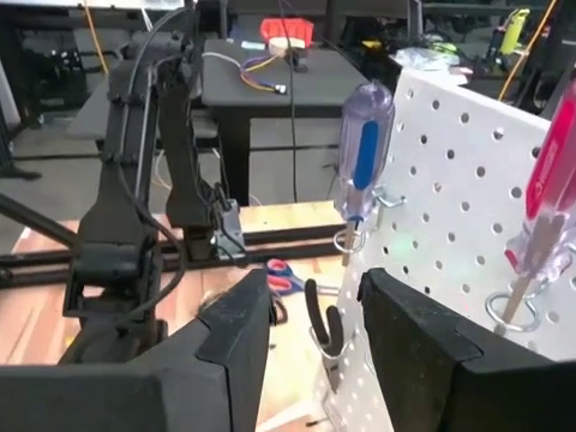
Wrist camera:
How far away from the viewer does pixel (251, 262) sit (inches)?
29.6 inches

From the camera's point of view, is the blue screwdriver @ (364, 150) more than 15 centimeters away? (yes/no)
Yes

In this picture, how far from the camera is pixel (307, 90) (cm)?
102.6 centimeters

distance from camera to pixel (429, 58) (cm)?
210.5 centimeters

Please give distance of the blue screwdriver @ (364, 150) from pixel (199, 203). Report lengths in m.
0.439 meters

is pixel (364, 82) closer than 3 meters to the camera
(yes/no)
Yes

